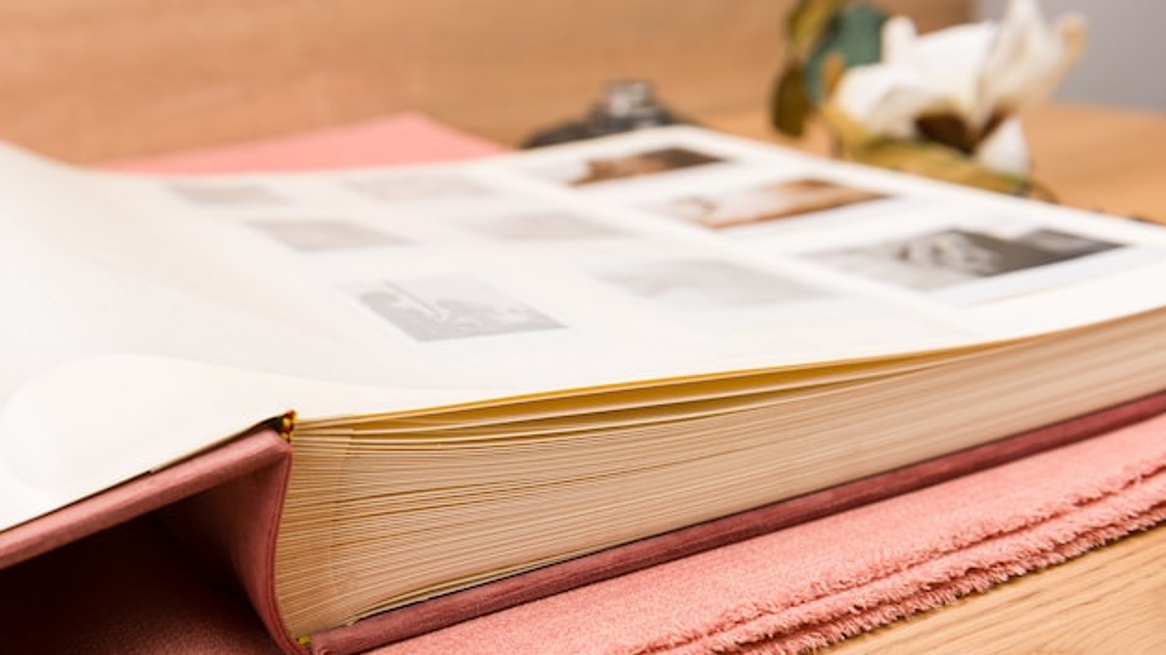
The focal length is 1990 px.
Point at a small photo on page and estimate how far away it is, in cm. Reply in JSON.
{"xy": [960, 255], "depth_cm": 63.7}
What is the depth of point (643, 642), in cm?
51.7
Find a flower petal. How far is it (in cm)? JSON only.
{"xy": [1029, 54], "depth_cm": 79.5}
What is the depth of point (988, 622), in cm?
53.8
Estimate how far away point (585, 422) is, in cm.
52.3
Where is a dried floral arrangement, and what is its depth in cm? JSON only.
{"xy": [923, 82], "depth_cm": 81.5}
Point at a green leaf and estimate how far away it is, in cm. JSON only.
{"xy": [938, 166], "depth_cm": 80.5}
